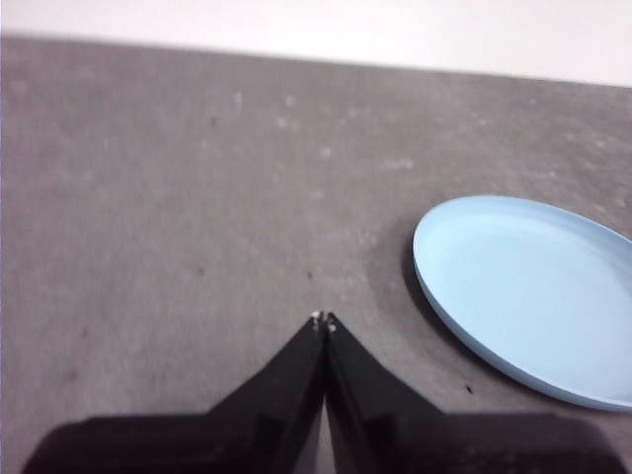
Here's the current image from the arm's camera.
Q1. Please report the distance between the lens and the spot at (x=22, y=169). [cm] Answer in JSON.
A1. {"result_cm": 36.6}

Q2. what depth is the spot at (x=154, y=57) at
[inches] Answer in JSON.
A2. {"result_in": 24.6}

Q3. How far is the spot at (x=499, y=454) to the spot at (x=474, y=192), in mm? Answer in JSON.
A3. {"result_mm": 429}

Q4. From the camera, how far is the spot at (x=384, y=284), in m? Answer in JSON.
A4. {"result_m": 0.322}

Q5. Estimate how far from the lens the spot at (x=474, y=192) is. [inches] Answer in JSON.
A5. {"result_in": 17.9}

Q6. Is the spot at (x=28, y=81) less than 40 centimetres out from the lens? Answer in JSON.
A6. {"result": false}

